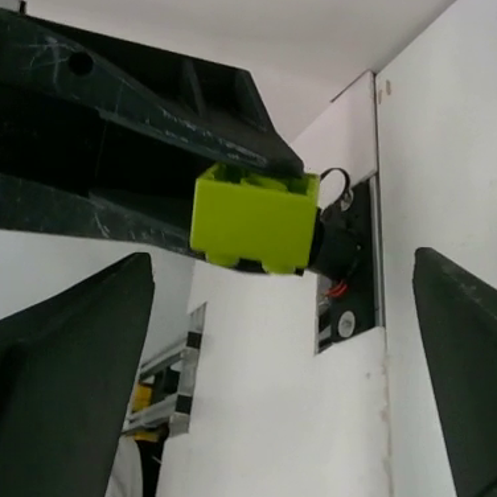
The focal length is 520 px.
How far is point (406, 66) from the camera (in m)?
0.699
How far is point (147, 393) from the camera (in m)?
1.099
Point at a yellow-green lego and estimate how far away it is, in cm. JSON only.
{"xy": [250, 216], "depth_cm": 14.3}
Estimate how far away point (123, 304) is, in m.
0.125
